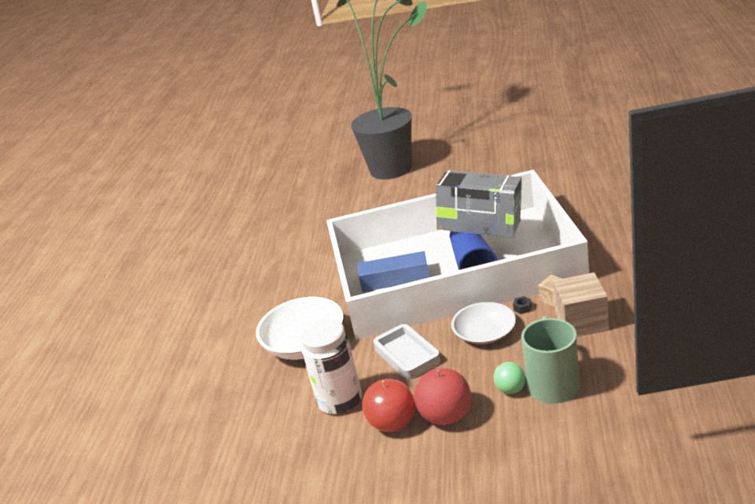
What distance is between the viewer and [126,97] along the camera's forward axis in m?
2.507

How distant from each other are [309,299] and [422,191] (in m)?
0.422

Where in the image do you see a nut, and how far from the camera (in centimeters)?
[522, 305], 131.2 centimeters

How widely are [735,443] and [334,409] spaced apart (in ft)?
1.691

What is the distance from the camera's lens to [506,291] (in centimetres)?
133.8

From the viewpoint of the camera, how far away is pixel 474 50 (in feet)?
7.585

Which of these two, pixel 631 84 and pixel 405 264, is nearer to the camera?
pixel 405 264

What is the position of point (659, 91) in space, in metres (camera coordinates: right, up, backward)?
(0.620, 0.352, -1.886)

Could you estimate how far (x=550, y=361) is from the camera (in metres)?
1.103

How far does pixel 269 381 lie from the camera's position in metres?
1.290

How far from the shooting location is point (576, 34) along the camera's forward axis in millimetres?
2272

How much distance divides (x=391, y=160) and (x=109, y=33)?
72.09 inches

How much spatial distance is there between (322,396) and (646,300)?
46.9 cm

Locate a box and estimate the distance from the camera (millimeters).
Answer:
[478,203], 1390 millimeters

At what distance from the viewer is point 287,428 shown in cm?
119.7

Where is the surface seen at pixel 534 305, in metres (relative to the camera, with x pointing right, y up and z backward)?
(0.243, -0.083, -1.327)

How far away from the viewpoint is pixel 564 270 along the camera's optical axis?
1.335 metres

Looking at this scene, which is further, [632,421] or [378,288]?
[378,288]

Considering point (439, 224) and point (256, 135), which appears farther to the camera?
point (256, 135)
